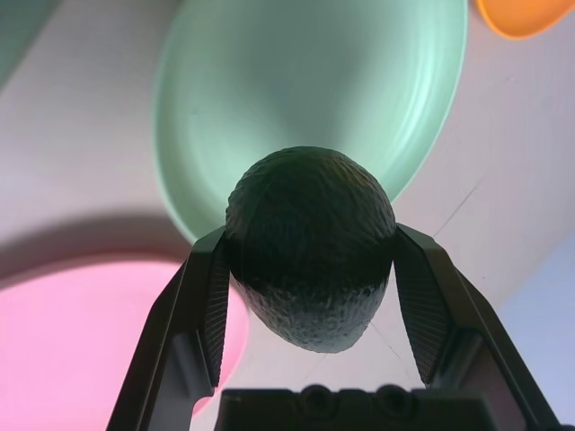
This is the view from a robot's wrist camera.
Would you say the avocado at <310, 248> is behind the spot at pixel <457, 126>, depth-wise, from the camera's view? no
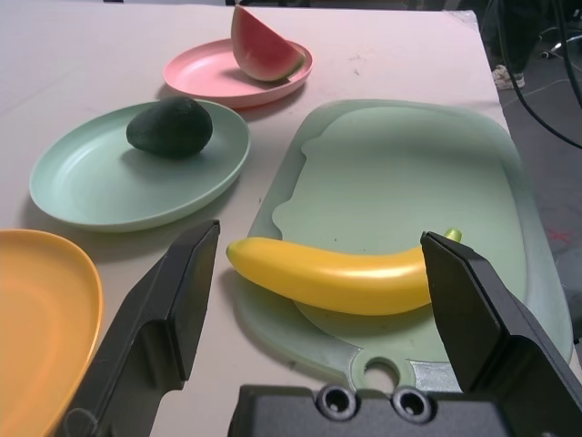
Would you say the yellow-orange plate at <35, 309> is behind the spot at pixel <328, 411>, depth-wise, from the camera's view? yes
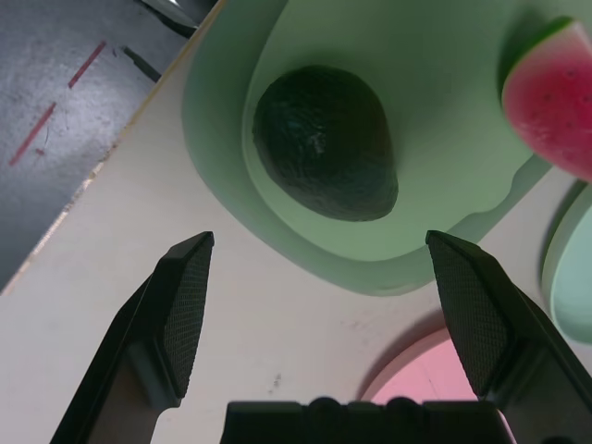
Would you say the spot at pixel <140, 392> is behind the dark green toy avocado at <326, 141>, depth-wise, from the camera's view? no
